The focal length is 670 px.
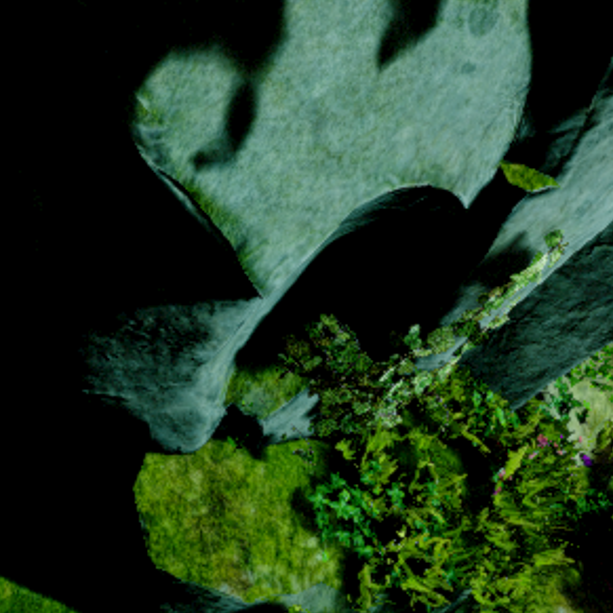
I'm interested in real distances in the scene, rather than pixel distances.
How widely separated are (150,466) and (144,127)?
2704 mm

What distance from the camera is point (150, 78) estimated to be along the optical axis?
2140mm

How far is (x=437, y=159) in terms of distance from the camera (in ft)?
10.2

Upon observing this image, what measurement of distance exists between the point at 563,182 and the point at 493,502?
2702 millimetres

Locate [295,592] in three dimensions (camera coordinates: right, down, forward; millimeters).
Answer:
(-70, 1813, 4225)

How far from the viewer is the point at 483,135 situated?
3.17 meters

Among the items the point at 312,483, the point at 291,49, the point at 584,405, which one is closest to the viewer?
the point at 291,49

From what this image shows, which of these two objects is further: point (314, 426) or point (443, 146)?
point (314, 426)

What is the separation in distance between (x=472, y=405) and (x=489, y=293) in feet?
6.94

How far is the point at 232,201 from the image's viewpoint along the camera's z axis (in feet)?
8.28

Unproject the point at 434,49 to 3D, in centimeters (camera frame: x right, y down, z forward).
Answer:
(51, -103, 274)

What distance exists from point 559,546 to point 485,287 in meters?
2.79

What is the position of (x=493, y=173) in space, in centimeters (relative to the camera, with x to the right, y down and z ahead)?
(93, -66, 342)

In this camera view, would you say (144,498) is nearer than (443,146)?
No

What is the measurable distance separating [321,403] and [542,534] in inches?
88.9

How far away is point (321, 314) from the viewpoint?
13.0 feet

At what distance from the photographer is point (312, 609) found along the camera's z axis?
14.2 ft

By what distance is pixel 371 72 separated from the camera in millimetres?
2616

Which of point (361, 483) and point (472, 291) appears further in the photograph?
point (361, 483)

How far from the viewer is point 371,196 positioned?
118 inches

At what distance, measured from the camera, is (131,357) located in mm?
3517

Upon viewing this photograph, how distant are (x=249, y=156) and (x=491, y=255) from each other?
173 centimetres

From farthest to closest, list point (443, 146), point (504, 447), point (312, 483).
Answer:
1. point (504, 447)
2. point (312, 483)
3. point (443, 146)
